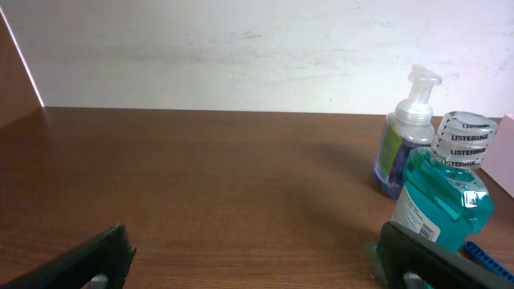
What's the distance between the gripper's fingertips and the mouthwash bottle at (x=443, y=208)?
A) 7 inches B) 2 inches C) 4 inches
A
